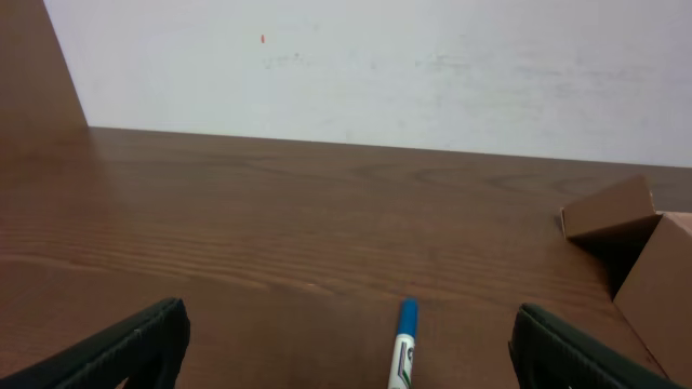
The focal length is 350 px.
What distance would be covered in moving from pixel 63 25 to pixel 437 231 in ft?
2.301

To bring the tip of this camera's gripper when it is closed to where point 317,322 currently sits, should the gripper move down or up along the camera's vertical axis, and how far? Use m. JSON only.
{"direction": "down", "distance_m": 0.075}

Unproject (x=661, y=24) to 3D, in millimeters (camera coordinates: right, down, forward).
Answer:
(431, -236, 480)

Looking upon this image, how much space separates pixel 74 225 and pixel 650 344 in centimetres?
57.9

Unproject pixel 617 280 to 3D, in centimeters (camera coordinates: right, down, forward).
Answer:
(27.3, 8.6, 35.2)

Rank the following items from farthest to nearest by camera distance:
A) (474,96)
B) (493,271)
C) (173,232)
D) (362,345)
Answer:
(474,96), (173,232), (493,271), (362,345)

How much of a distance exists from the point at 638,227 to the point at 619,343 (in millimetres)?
101

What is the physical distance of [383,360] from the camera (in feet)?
0.888

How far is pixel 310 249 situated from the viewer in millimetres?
382

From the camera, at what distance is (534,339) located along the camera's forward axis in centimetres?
8.4

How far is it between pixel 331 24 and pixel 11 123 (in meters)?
0.528

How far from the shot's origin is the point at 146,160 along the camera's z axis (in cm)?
55.6

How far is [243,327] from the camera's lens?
0.292 meters

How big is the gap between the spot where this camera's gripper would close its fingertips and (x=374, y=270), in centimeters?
26.6

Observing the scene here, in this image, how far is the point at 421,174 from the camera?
1.760ft

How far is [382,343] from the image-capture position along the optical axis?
11.17 inches

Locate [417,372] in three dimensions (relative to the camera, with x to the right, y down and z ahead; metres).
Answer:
(0.052, 0.134, 0.264)

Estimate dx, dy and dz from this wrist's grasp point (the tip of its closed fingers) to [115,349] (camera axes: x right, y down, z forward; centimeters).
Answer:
(-4.5, -0.3, -2.7)

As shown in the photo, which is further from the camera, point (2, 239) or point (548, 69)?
point (548, 69)

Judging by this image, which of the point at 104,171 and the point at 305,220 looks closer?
the point at 305,220

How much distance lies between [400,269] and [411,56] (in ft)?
1.140

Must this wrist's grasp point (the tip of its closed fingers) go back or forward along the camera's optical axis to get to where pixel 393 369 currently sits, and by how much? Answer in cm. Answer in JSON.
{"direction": "forward", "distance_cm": 15.3}

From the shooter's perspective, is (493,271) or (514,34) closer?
(493,271)

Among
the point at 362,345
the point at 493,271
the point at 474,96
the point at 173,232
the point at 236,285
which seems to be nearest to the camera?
the point at 362,345

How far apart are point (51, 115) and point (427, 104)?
65.1 cm

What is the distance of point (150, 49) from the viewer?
1.945 ft

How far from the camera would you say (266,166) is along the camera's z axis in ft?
1.786
